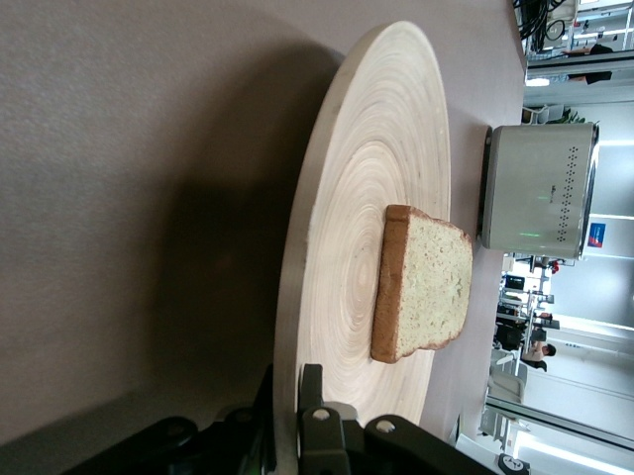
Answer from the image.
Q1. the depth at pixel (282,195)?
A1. 19.7 cm

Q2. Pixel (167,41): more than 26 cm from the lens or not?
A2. Nope

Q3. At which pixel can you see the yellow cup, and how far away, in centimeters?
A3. I can't spot any yellow cup.

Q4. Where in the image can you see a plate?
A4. (367,178)

